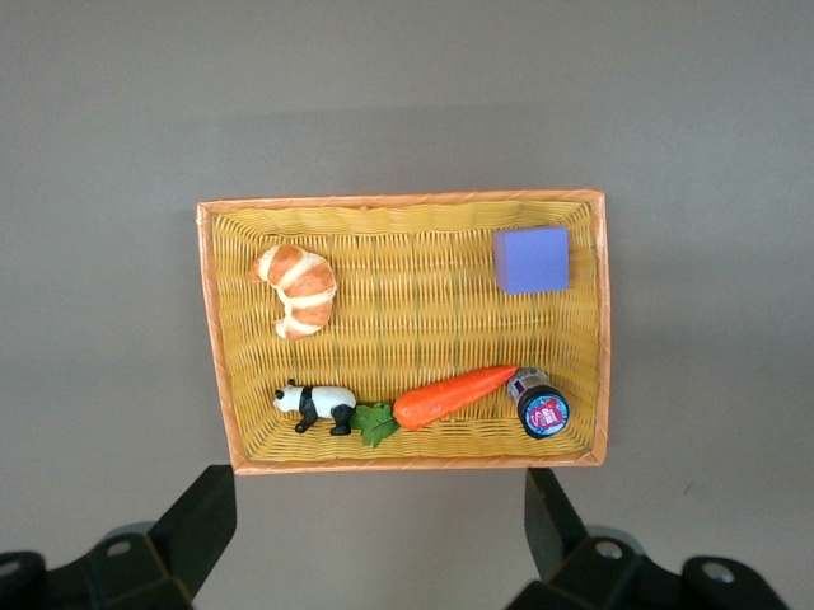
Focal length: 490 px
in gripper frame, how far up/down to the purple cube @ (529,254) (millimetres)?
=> 88 up
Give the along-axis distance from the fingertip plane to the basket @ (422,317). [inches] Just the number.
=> 15.4
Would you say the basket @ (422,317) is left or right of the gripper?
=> right
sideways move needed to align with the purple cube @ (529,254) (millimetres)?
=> 124 right
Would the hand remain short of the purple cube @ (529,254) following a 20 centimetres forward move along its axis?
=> Yes.
